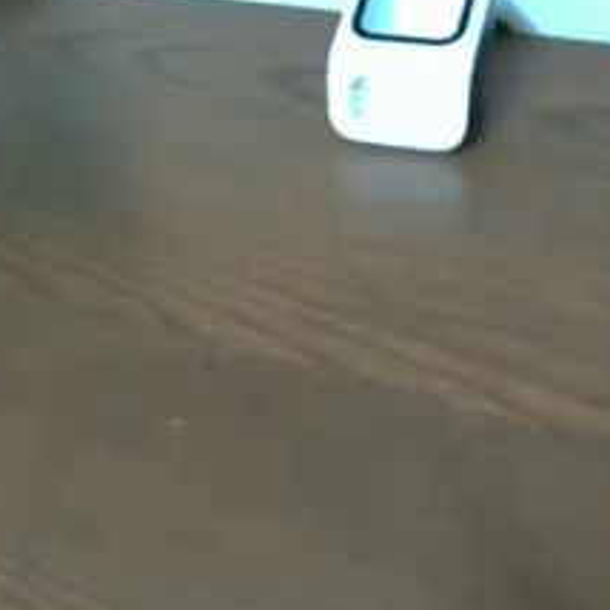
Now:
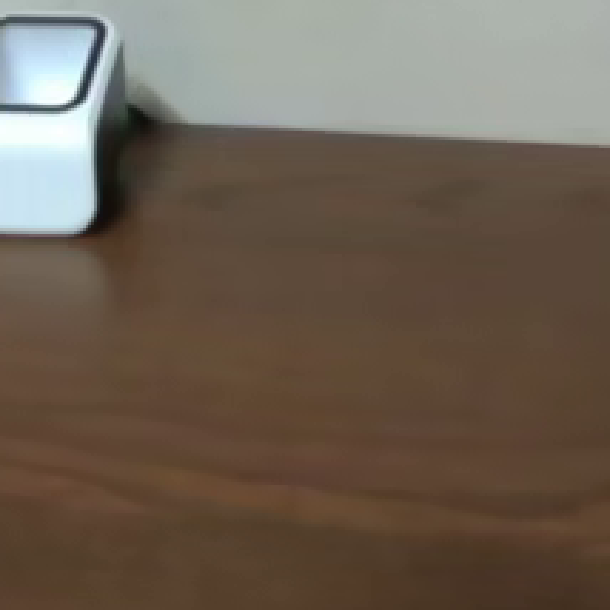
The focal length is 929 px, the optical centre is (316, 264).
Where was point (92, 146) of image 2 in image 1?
[469, 78]
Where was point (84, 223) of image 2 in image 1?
[454, 144]
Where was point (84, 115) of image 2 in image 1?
[463, 48]
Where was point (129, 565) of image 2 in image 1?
[500, 460]
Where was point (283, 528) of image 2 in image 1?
out of view
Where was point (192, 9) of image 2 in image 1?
out of view
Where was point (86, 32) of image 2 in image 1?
out of view
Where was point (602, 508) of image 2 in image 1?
out of view
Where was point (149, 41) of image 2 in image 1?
out of view
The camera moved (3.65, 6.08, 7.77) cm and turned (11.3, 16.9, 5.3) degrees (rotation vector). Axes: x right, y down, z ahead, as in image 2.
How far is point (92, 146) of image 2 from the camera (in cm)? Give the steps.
Match in image 1: (469, 78)
Lens distortion: small
Corrected for the turn = (469, 78) rotated by (-11.3, -16.9, -5.3) degrees = (183, 265)
Disparity in y = 265 - 146 = 119 px
Pixels from centre = 265 - 264 = 1 px
Depth = (focal length × move down - pixels from centre × move ahead) / disparity = (929 × 6.08 - 1 × 7.77) / 119 = (5648.32 - 7.77) / 119 = 5640.55 / 119 = 47.4 cm
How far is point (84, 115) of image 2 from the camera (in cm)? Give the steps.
Match in image 1: (463, 48)
Lens distortion: small
Corrected for the turn = (463, 48) rotated by (-11.3, -16.9, -5.3) degrees = (175, 236)
Disparity in y = 236 - 115 = 121 px
Pixels from centre = 236 - 264 = -28 px
Depth = (focal length × move down - pixels from centre × move ahead) / disparity = (929 × 6.08 - (-28) × 7.77) / 121 = (5648.32 - (-217.56)) / 121 = 5865.88 / 121 = 48.5 cm
